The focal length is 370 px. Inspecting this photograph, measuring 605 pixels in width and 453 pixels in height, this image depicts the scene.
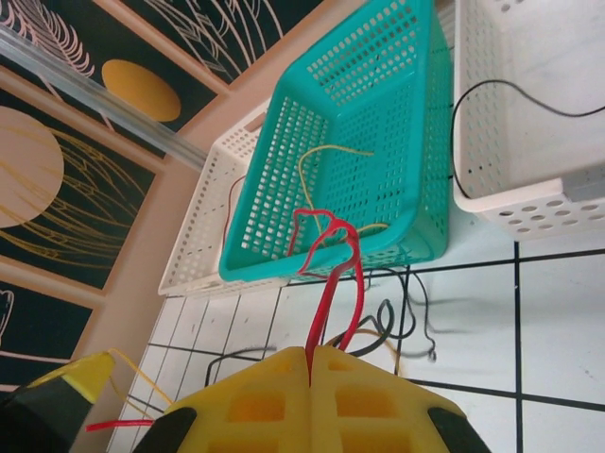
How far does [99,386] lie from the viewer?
0.316m

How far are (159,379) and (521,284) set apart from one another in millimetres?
604

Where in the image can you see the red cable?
(331, 289)

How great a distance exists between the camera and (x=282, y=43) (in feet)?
2.111

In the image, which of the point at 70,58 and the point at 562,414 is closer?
the point at 562,414

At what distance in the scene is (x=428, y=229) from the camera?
0.971 feet

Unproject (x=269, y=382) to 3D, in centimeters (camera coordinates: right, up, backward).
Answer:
(-0.6, -3.0, -7.2)

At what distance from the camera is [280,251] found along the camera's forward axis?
472mm

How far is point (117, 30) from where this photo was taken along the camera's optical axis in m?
0.693

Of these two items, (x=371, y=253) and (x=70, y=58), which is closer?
(x=371, y=253)

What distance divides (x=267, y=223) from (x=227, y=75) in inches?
16.19

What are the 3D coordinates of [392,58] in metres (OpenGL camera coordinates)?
(0.119, 0.228, -0.490)

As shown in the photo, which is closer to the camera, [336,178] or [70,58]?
[336,178]

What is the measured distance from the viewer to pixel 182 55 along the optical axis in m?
0.716

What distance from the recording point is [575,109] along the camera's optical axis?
307mm

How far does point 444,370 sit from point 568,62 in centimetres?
29.1

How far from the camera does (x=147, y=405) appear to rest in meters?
0.646

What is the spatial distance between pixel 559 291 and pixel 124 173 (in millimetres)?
883
